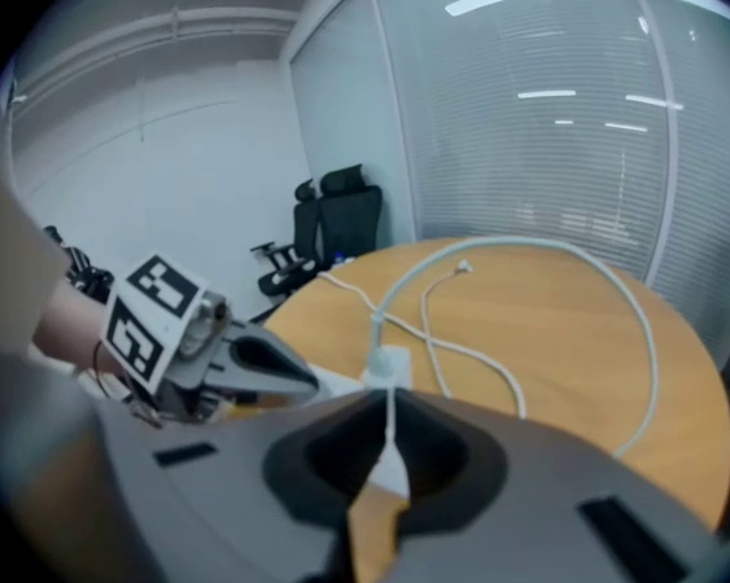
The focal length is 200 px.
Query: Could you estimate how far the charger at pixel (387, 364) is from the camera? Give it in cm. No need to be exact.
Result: 15 cm
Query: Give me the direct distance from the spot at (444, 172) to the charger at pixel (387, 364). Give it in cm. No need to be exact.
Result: 92 cm
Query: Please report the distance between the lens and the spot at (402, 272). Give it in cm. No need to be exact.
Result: 53 cm
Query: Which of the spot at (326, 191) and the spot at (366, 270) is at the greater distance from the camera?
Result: the spot at (326, 191)
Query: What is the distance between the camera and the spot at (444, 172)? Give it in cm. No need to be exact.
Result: 76 cm
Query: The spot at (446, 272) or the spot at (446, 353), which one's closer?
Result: the spot at (446, 353)
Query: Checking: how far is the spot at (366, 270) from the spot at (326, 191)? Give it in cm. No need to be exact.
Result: 92 cm
